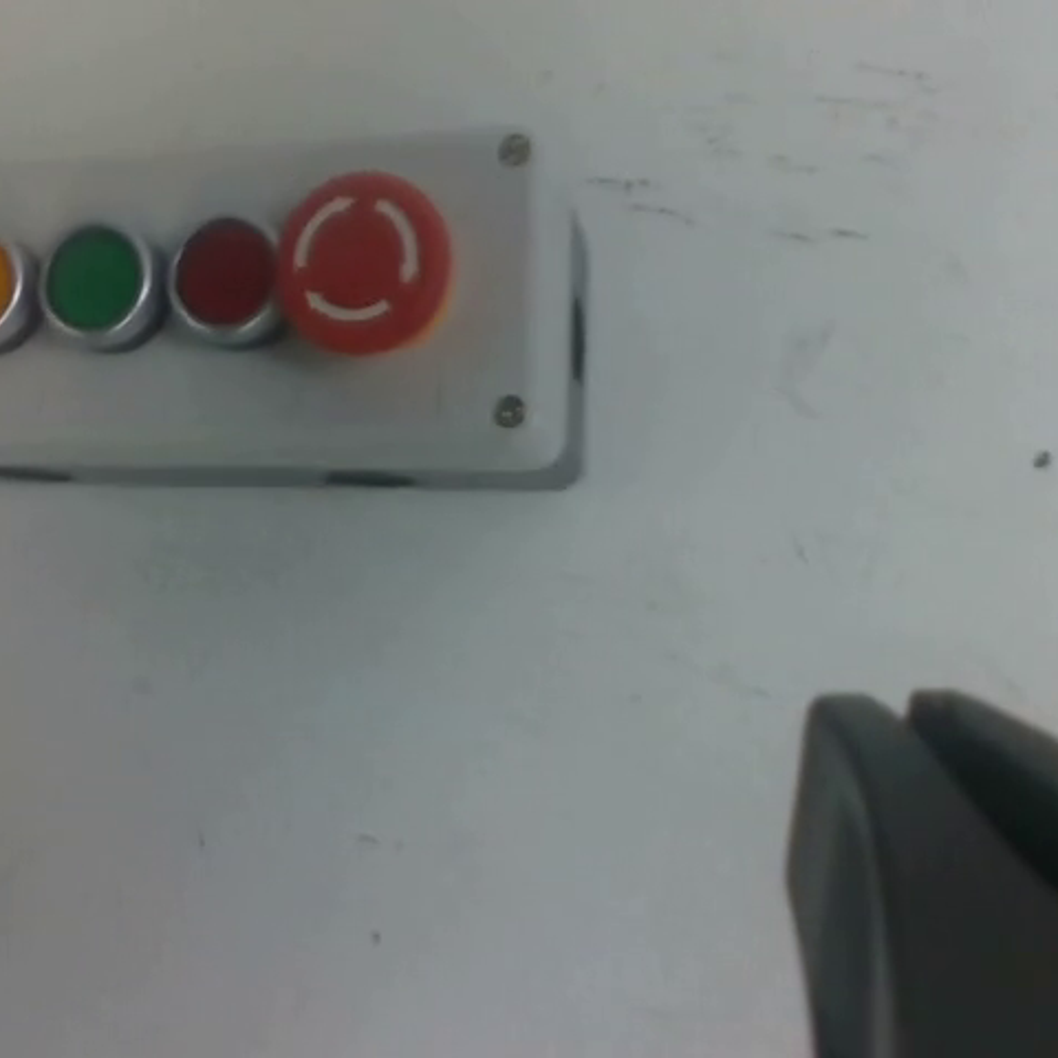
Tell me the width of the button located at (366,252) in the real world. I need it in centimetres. Around 3.7 centimetres
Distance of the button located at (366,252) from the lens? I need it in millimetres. Around 282 millimetres
